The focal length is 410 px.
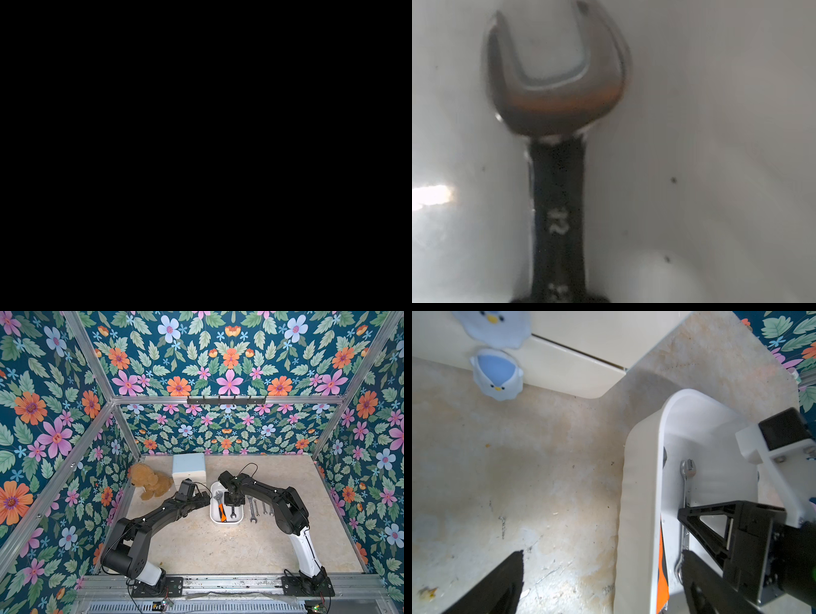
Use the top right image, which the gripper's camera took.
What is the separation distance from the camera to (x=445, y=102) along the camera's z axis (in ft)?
0.217

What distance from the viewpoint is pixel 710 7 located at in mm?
64

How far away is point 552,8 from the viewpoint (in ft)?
0.205

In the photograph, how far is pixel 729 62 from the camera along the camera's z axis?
0.068 m

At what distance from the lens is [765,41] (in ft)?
0.222

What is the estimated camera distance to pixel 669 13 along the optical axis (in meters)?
0.064

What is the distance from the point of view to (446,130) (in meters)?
0.068

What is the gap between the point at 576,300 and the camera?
0.250 feet

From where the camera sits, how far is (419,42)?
2.42 inches
